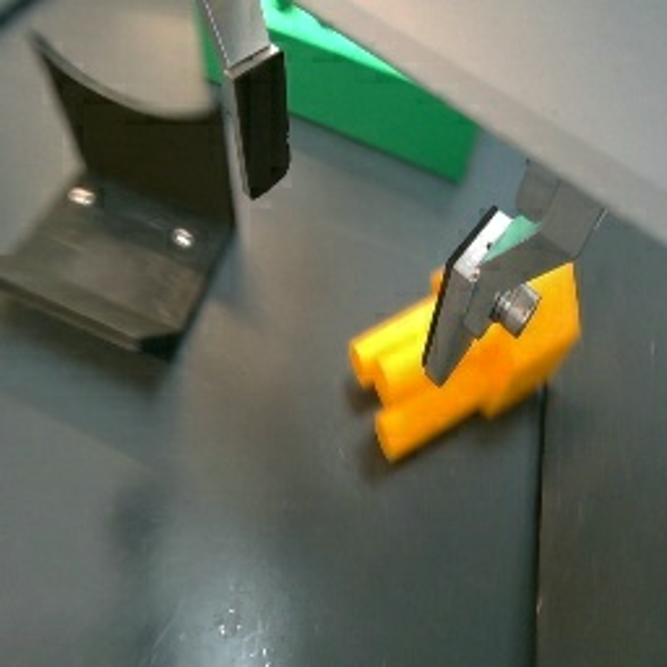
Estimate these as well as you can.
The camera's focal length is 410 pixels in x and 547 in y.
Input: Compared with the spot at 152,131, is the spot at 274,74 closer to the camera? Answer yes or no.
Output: yes
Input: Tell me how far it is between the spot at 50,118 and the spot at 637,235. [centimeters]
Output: 41.5
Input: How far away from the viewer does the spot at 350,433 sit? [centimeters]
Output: 21.9
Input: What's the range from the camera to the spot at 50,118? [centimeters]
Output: 31.7
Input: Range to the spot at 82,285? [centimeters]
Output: 24.1
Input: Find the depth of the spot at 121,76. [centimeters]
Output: 34.5
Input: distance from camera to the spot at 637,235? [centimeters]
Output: 23.5
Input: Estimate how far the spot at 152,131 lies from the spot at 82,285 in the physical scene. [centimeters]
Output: 8.1
